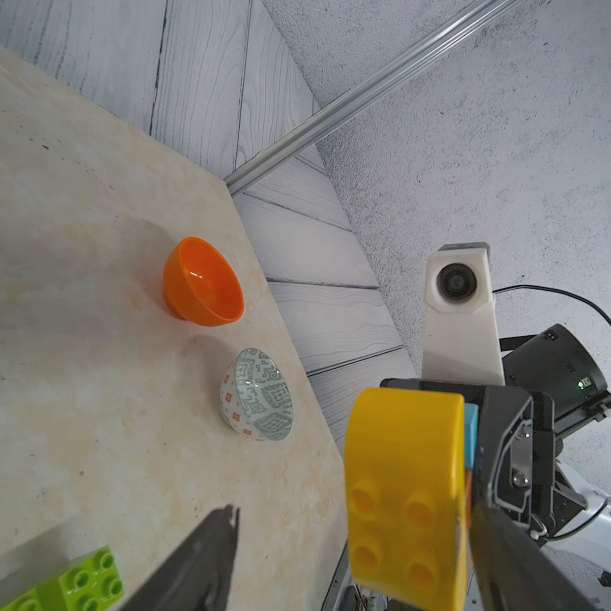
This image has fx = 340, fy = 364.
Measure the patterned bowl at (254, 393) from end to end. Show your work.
Physical span: about 11.3 cm
Edges: (256, 349), (256, 440)
Span in pixels = 440 - 349 = 91 px
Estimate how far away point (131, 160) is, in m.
0.450
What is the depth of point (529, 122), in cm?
63.1
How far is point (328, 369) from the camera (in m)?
0.739
